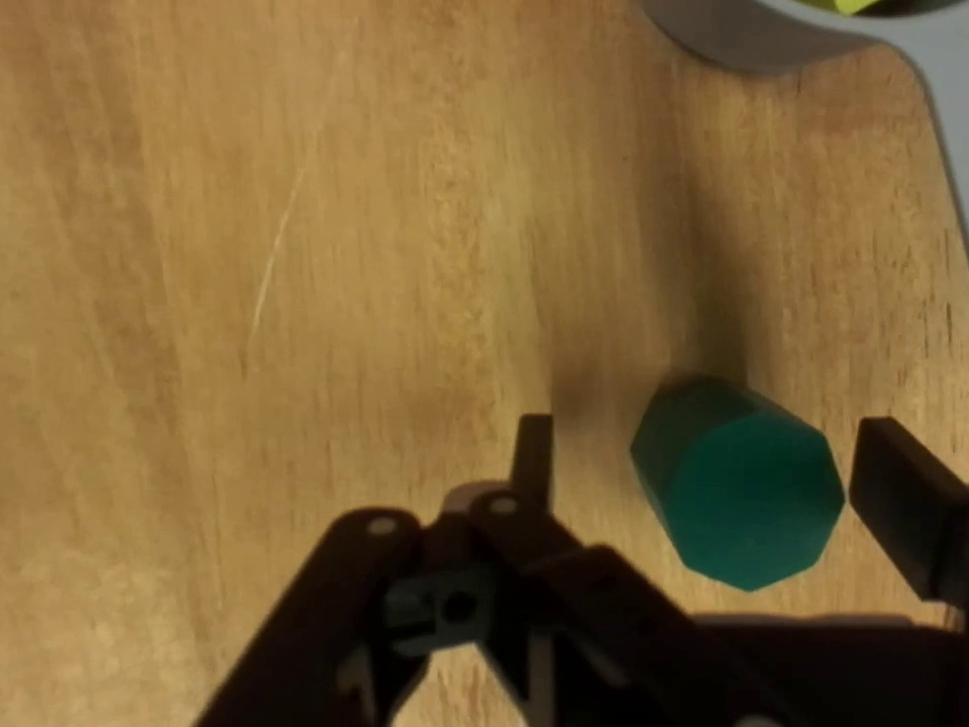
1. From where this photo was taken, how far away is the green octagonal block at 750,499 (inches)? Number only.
5.9
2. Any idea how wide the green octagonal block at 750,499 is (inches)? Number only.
2.0
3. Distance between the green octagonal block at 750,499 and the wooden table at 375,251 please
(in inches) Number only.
4.0
